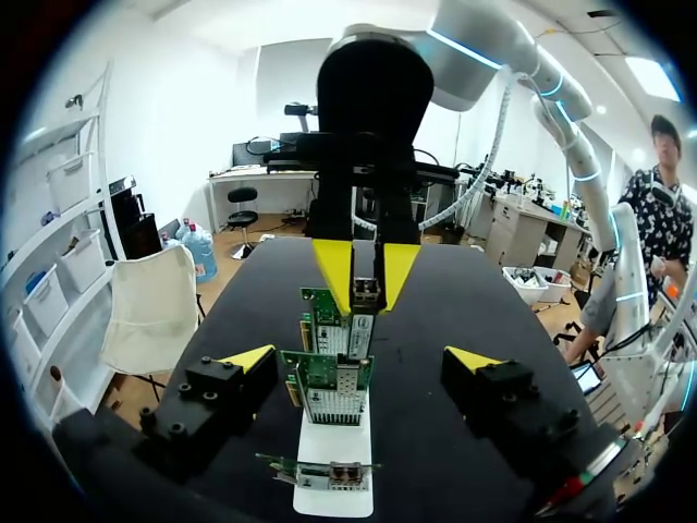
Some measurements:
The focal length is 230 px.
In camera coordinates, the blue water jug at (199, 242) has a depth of 153.8 cm.
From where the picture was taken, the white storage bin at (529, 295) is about 150.4 cm away.
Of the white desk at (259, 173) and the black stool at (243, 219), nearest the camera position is the black stool.
